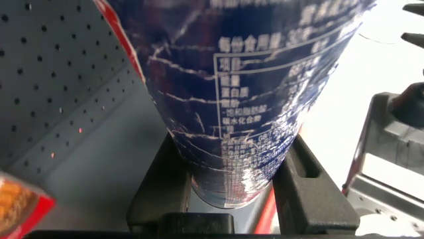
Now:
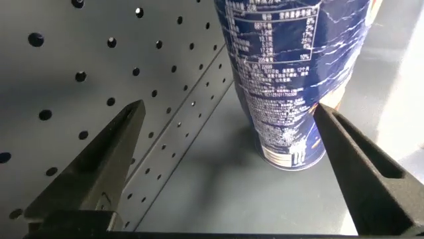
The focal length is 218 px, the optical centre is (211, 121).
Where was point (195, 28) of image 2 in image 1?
[93, 53]
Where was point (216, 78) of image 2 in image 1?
[114, 84]
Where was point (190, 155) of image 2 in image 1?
[91, 131]
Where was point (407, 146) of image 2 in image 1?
hidden
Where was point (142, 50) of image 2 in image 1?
[56, 60]
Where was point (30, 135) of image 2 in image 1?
out of view
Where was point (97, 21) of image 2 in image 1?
[30, 44]
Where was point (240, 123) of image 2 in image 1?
[128, 114]
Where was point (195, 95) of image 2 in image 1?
[96, 92]
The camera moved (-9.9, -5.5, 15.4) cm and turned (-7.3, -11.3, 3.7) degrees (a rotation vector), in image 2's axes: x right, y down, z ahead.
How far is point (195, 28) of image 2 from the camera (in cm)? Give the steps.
Same point in image 1: (93, 53)
Lens distortion: small
With the camera's turn undone = (93, 53) rotated by (7.3, 11.3, -3.7) degrees = (135, 35)
Shift in x = 135 - 195 = -60 px
Pixels from centre = 135 - 211 = -76 px
Depth = (focal length * move right - pixels from centre * move ahead) / shift = (218 * (-9.9) - (-76) * 15.4) / (-60) = (-2158.2 - (-1170.4)) / (-60) = -987.8 / (-60) = 16.5 cm
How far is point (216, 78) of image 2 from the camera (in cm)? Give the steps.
Same point in image 1: (114, 84)
Lens distortion: small
With the camera's turn undone = (114, 84) rotated by (7.3, 11.3, -3.7) degrees = (157, 63)
Shift in x = 157 - 216 = -59 px
Pixels from centre = 157 - 211 = -54 px
Depth = (focal length * move right - pixels from centre * move ahead) / shift = (218 * (-9.9) - (-54) * 15.4) / (-59) = (-2158.2 - (-831.6)) / (-59) = -1326.6 / (-59) = 22.5 cm
